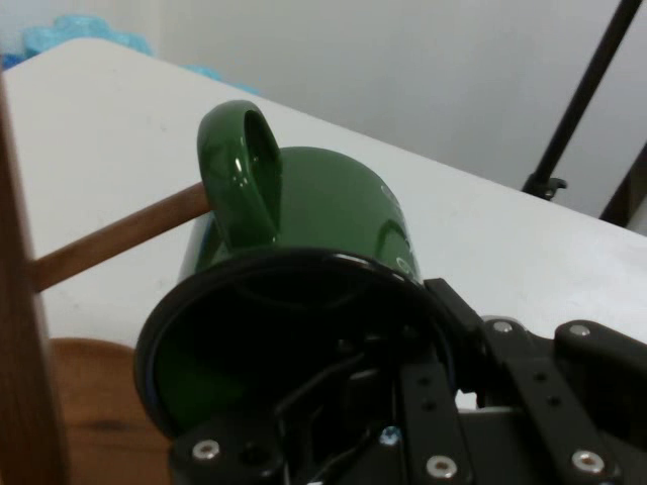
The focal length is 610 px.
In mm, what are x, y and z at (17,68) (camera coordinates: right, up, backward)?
(-266, 151, -536)

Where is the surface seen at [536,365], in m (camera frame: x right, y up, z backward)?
(0.042, -0.025, -0.122)

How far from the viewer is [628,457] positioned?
102 mm

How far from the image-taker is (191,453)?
10.9cm

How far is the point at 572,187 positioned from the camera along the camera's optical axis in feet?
3.19

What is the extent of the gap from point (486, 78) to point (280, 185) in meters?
0.75

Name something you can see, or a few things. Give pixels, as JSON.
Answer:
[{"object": "mug", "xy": [303, 293]}]

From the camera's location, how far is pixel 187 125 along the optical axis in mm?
525

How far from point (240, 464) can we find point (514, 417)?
5.1 cm

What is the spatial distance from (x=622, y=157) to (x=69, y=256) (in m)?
0.92

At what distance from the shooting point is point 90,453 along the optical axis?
0.964 feet

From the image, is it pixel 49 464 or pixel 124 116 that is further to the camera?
pixel 124 116

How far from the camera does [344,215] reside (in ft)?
0.53

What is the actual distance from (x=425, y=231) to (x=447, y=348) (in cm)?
33.3

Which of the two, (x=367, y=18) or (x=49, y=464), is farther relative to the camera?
(x=367, y=18)

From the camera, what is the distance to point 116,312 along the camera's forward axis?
0.36 metres

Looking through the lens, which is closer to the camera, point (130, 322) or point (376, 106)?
point (130, 322)

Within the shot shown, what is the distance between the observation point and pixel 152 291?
15.00 inches
